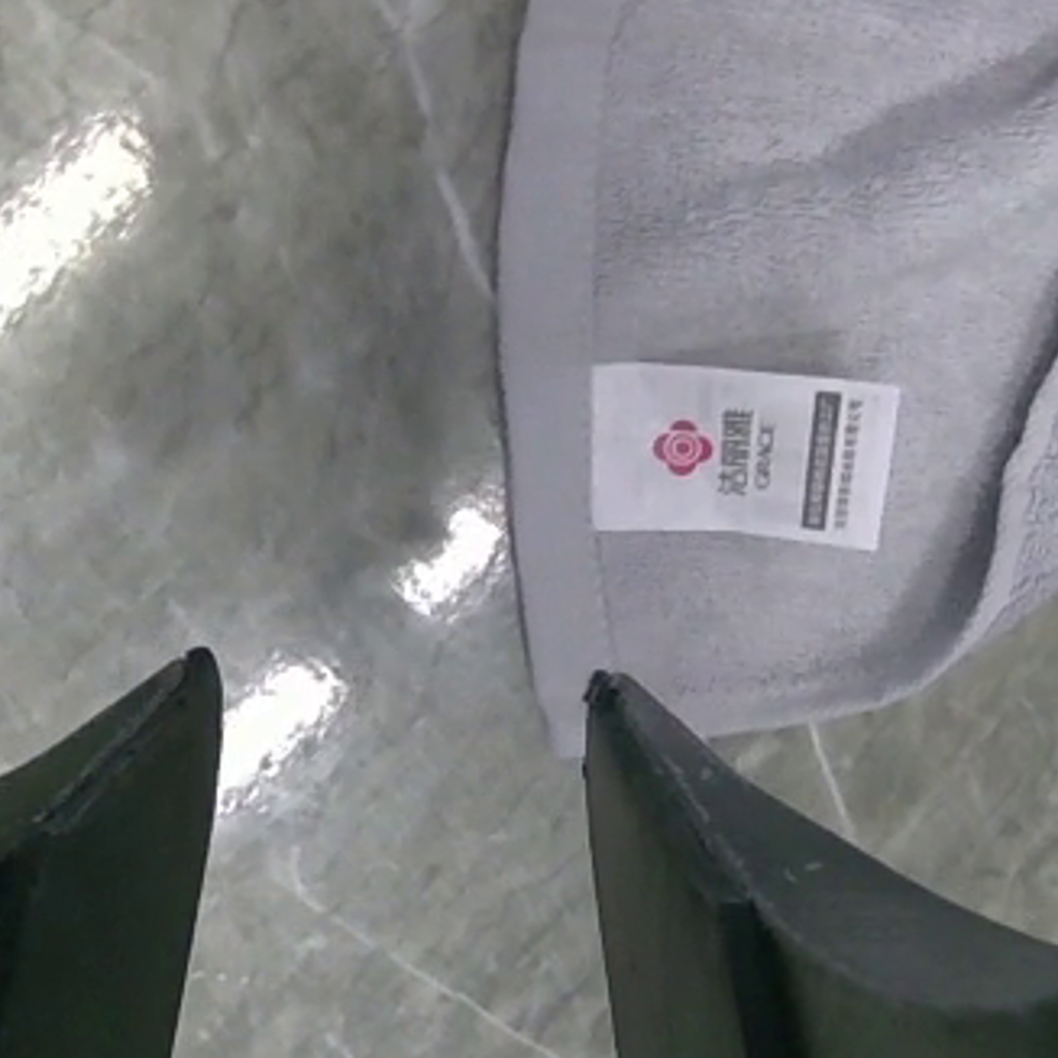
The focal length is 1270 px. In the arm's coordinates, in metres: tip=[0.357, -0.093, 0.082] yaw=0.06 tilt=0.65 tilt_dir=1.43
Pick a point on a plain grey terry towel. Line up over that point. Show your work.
Plain grey terry towel: at (1056, 140)
Where the gripper would land: (358, 548)
Offset right in the picture ≈ 0.119 m
Offset up in the picture ≈ 0.070 m
Picture right, in the arm's axes = (cos(yaw), sin(yaw)) = (cos(0.06), sin(0.06)) = (0.998, 0.060)
Picture up, in the arm's axes = (-sin(yaw), cos(yaw)) = (-0.060, 0.998)
Move = offset right * picture right + offset up * picture up = 0.119 * (0.998, 0.060) + 0.070 * (-0.060, 0.998) = (0.115, 0.077) m
Goal = tip + move = (0.357, -0.093) + (0.115, 0.077) = (0.472, -0.016) m
Distance to move = sqrt(0.115^2 + 0.077^2) = 0.138 m
Lined up before moving (within 0.02 m)? 0.138 >= 0.02, so no
